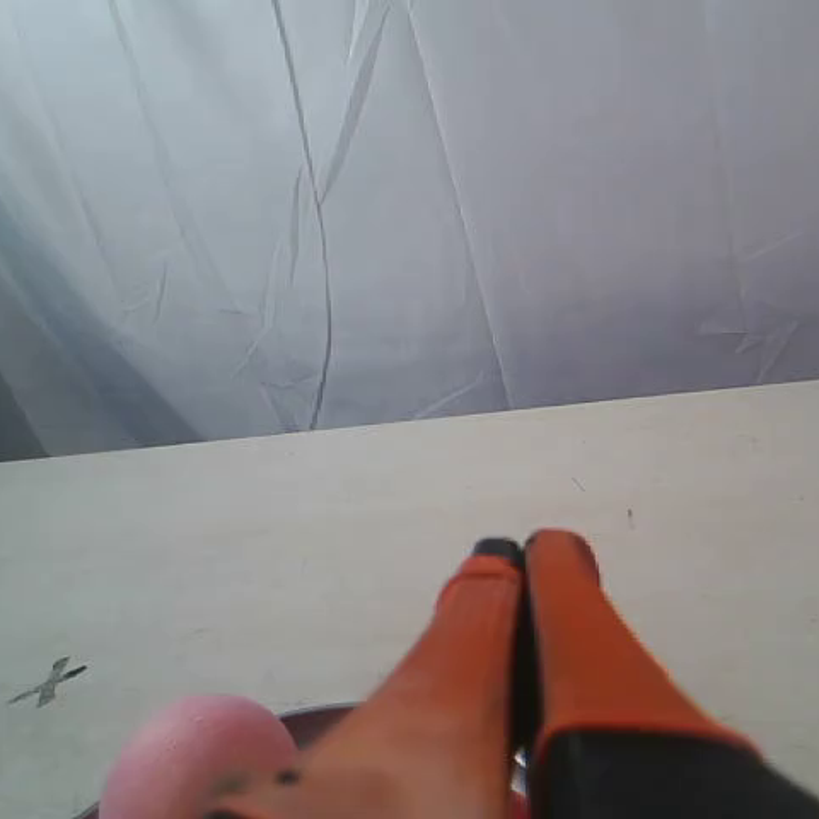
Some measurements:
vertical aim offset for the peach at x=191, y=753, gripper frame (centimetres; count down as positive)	17.4
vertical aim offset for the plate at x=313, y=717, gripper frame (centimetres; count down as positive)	23.8
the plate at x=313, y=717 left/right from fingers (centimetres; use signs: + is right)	-10.5
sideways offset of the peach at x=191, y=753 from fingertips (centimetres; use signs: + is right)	-12.5
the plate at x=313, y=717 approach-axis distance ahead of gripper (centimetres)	23.8
